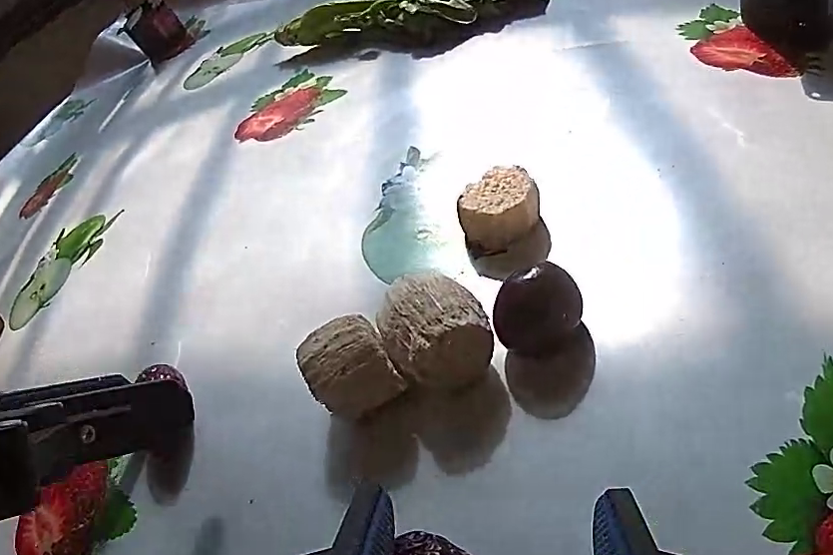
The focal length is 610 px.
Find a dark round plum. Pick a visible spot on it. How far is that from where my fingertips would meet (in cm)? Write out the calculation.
Where the fingertips would meet: at (493, 512), depth ~ 12.9 cm
Dark round plum: at (539, 308), depth ~ 16.3 cm
Ahead = object depth - fingertip depth = 16.3 - 12.9 = 3.4 cm
Right of the fingertips ~ 1.3 cm
Down from the fingertips ~ -4.6 cm
Total distance = sqrt(ahead**2 + right**2 + down**2) = sqrt(3.4**2 + 1.3**2 + (-4.6)**2) = 5.9 cm
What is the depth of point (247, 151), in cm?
31.0
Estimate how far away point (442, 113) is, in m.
0.28
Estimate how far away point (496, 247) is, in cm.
20.5
